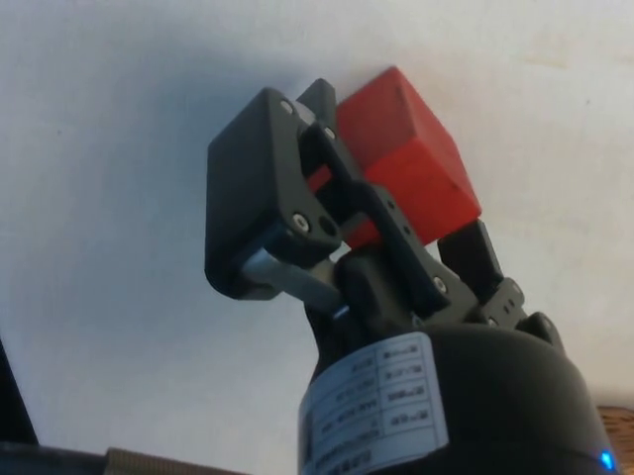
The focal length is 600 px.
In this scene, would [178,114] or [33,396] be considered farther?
[33,396]

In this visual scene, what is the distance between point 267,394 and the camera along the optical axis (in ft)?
1.27

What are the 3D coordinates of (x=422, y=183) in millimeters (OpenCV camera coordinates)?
(36, -23, 211)

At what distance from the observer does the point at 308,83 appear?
245mm

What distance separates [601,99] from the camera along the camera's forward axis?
253mm

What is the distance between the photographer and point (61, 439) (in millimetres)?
417

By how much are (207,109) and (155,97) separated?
0.02 m

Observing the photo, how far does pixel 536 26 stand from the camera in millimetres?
231

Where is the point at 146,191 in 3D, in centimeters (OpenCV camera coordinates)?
(-8.0, -2.7, 28.0)

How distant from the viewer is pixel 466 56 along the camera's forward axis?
9.41 inches

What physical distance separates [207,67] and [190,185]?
59 mm

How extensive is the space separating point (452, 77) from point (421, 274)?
12.2 centimetres

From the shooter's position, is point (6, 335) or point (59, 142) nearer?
point (59, 142)

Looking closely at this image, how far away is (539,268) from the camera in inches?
12.49

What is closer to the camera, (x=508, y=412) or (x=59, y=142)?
(x=508, y=412)

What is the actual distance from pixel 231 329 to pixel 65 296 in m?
0.09

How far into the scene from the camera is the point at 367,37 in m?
0.23

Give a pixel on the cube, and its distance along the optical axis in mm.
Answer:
[411, 163], 206 mm
